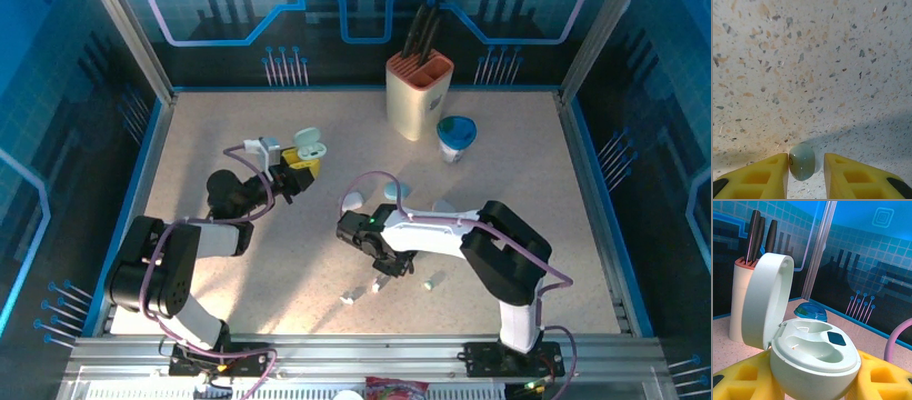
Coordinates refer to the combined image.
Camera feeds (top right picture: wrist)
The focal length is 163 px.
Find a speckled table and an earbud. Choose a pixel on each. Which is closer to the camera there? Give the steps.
Speckled table: at (795, 62), depth ≈ 6.9 cm
Earbud: at (802, 166), depth ≈ 9.0 cm
Compare the depths: 6.9 < 9.0
Answer: speckled table
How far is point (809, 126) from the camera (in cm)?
9.2
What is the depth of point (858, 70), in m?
0.09
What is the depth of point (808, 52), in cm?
6.9
